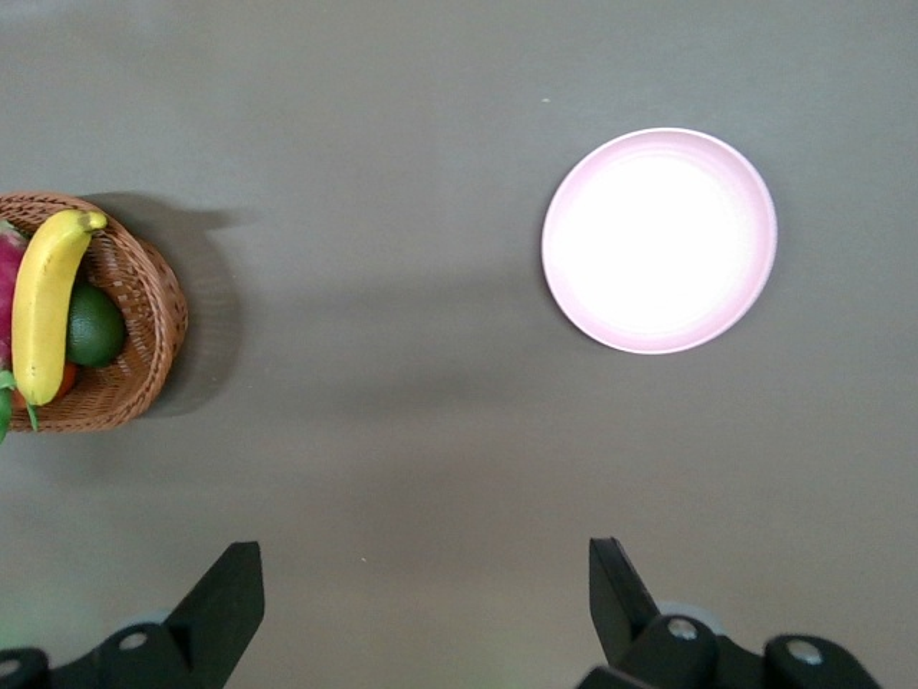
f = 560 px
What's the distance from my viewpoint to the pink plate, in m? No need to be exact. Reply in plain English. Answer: The range from the camera to the pink plate is 0.50 meters.
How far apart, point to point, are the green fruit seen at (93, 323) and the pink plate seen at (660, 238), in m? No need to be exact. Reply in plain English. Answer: The straight-line distance between the green fruit and the pink plate is 0.56 meters.
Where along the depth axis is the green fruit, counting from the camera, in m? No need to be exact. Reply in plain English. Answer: From the viewpoint of this photo, the green fruit is 0.55 meters away.
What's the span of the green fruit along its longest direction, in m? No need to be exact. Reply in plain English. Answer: End to end, the green fruit spans about 0.08 meters.
